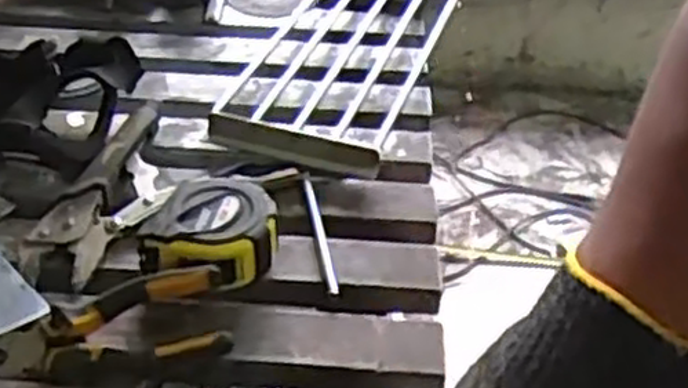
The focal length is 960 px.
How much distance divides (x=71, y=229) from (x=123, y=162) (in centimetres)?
7.9

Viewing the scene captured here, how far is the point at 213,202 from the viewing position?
667 millimetres

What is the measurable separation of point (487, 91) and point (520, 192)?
41.1 cm

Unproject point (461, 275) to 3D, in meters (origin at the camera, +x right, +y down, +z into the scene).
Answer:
(0.236, 0.162, 1.978)

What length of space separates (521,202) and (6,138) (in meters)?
1.637

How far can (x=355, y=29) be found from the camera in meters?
0.976

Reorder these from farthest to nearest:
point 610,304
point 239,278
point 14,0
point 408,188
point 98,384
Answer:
point 14,0, point 408,188, point 239,278, point 98,384, point 610,304

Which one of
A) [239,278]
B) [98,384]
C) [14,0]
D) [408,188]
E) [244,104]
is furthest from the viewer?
[14,0]

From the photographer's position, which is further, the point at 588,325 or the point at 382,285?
the point at 382,285

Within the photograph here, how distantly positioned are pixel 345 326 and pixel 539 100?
1.918 meters

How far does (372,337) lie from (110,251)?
7.88 inches

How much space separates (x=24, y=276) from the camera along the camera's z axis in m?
0.662

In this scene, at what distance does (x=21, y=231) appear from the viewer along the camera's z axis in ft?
2.304

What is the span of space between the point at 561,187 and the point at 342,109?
145.4cm

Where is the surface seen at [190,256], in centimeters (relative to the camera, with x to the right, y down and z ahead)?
(-10.1, 4.0, 63.7)

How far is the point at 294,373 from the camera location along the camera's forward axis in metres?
0.624

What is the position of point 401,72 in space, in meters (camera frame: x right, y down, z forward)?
(0.055, -0.116, 0.909)

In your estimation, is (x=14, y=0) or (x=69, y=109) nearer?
(x=69, y=109)

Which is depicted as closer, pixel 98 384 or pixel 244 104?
pixel 98 384

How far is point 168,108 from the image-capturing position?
83.7 centimetres

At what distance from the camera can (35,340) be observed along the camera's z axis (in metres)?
0.607

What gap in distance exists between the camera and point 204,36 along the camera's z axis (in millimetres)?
952

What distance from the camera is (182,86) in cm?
87.0
